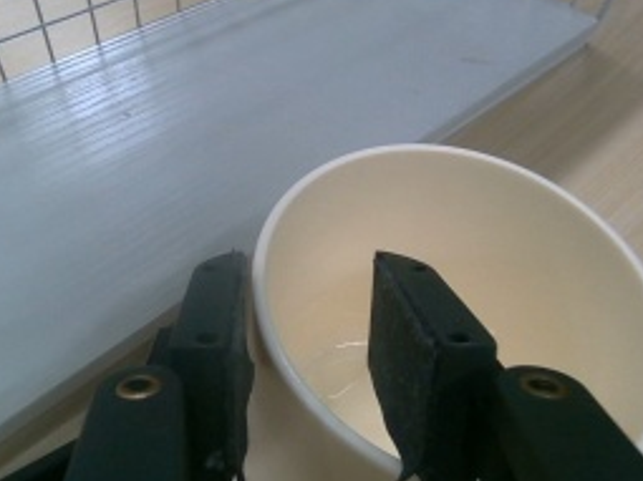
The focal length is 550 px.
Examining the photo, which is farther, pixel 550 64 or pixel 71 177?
pixel 550 64

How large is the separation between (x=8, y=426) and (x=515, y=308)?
0.16 metres

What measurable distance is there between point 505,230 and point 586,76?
20.9cm

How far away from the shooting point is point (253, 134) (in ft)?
0.80

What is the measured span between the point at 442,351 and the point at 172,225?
0.499 feet

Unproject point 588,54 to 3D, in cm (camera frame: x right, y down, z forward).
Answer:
(15.7, -11.1, 35.0)

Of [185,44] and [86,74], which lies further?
[185,44]

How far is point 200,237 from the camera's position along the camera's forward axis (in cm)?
20.5

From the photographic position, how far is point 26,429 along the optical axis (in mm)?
161

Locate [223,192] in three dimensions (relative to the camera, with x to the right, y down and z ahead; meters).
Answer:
(-0.041, -0.019, 0.221)

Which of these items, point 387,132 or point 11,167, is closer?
point 11,167

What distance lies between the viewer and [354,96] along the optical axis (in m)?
0.27

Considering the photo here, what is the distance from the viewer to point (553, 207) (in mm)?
156

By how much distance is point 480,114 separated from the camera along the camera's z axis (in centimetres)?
28.9

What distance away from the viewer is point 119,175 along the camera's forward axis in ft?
0.72

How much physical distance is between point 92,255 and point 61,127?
0.08 metres

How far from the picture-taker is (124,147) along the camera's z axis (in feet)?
0.75

